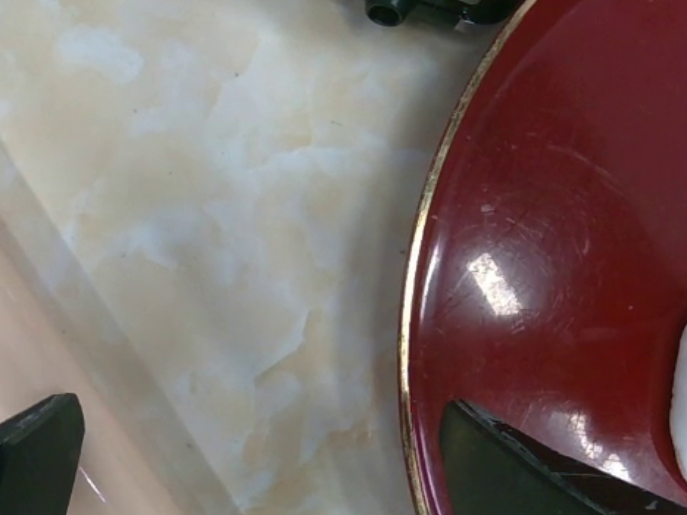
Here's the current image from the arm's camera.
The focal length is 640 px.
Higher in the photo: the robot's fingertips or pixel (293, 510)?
the robot's fingertips
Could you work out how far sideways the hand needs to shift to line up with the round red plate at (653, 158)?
0.120 m to the right
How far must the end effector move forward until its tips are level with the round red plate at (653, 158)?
0.082 m
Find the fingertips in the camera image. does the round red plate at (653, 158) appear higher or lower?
higher
